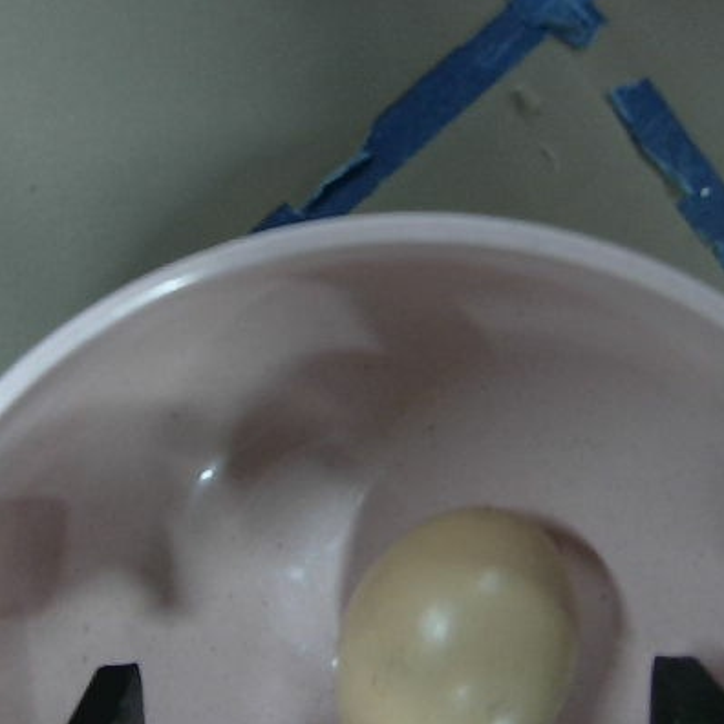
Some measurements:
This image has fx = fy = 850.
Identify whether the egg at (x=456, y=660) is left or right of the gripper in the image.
right

